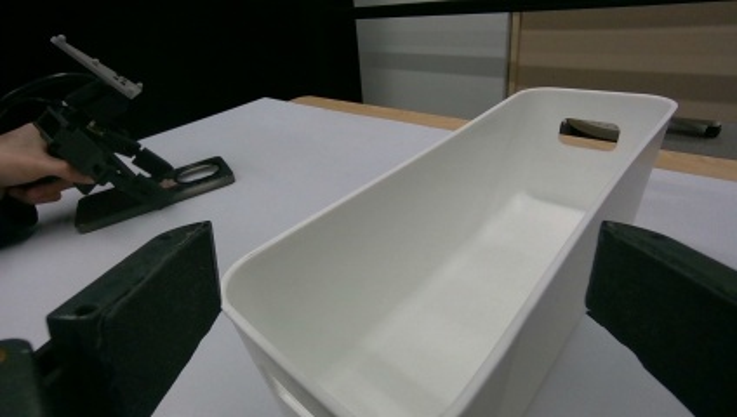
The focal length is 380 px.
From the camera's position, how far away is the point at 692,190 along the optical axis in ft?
1.031

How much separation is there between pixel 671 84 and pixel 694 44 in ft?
0.378

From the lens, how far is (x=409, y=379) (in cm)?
19.7

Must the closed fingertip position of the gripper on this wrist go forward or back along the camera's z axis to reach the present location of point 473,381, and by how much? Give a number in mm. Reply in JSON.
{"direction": "back", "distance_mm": 19}

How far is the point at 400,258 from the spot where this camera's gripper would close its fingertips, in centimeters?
11.3

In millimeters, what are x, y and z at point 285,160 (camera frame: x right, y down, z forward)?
(-102, -59, 474)

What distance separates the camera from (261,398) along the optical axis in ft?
0.648

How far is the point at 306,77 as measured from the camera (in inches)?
55.99

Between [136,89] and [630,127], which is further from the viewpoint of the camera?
[136,89]

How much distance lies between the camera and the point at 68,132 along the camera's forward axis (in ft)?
1.140

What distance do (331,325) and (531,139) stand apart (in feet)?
0.721

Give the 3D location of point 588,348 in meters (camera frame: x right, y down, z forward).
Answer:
(0.119, 0.076, 0.202)

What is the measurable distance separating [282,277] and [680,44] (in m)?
1.439

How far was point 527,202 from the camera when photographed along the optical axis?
12.73 inches

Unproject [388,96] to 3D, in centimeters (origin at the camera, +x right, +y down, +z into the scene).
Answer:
(10.4, -56.0, 189.6)

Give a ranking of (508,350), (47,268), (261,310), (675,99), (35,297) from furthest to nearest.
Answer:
(675,99) > (47,268) > (35,297) > (261,310) > (508,350)

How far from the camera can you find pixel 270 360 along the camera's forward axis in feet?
0.368

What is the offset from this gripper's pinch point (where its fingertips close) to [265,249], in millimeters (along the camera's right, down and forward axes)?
(-50, 10, 39)

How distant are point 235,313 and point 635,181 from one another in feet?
0.684

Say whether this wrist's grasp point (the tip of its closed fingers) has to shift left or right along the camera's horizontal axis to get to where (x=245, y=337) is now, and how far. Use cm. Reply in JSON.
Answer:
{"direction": "left", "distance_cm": 4.9}

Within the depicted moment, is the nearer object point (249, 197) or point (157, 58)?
point (249, 197)

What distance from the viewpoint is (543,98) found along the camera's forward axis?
289mm

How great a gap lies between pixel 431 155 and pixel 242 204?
23.9 centimetres

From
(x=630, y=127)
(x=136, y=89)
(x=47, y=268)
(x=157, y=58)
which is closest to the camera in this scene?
(x=630, y=127)

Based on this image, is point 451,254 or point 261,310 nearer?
point 261,310

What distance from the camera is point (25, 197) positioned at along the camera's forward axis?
1.207ft

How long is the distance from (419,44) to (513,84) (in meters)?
0.451
